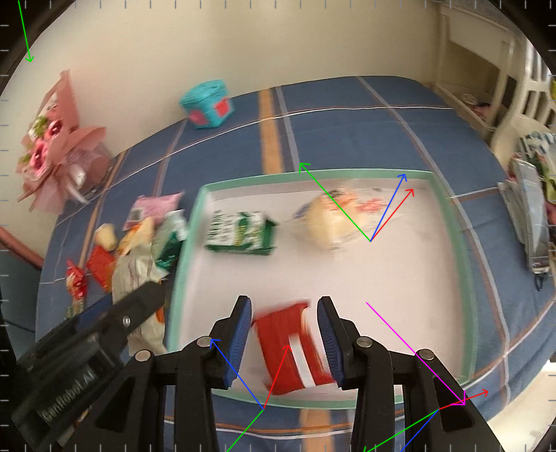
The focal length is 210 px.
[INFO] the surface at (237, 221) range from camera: 0.221 meters
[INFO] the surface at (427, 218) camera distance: 0.206 meters
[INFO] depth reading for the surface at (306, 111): 0.328 meters
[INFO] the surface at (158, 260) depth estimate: 0.218 meters
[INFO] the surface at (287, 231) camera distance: 0.234 meters
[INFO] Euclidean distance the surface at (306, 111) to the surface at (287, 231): 0.247 meters
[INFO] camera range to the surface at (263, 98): 0.387 meters
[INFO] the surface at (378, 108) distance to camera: 0.307 meters
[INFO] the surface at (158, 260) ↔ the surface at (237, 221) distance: 0.106 meters
